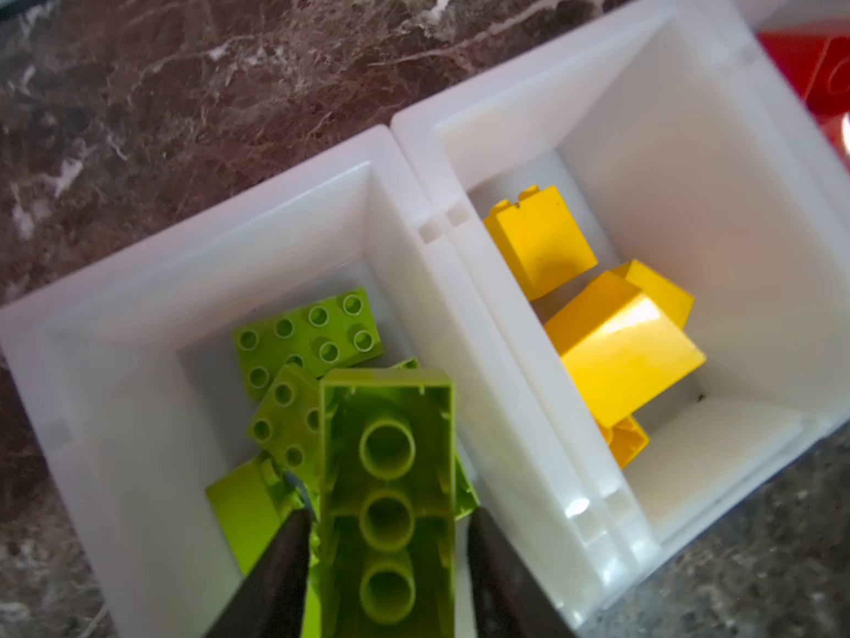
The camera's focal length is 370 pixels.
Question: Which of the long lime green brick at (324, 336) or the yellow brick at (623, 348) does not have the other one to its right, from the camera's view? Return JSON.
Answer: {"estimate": "the yellow brick"}

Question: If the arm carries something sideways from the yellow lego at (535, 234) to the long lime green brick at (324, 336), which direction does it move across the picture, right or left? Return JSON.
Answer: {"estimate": "left"}

